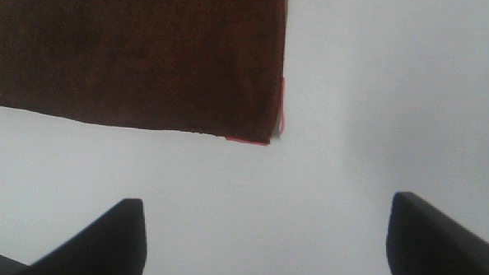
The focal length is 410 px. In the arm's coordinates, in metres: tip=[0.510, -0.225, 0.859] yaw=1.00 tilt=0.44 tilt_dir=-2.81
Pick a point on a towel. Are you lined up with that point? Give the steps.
Towel: at (141, 26)
Where the gripper would land: (331, 156)
Error right in the image: about -0.128 m
Error up in the image: about 0.076 m
Image right, in the arm's axes = (cos(yaw), sin(yaw)) = (cos(1.00), sin(1.00)) = (0.540, 0.841)
Image up, in the arm's axes = (-sin(yaw), cos(yaw)) = (-0.841, 0.540)
Move = error right * image right + error up * image up = -0.128 * (0.540, 0.841) + 0.076 * (-0.841, 0.540) = (-0.133, -0.067) m
Goal = tip + move = (0.510, -0.225) + (-0.133, -0.067) = (0.377, -0.292) m
Length of the move = sqrt((-0.133)^2 + (-0.067)^2) = 0.149 m
Lined up (within 0.02 m)? 0.149 >= 0.02, so no
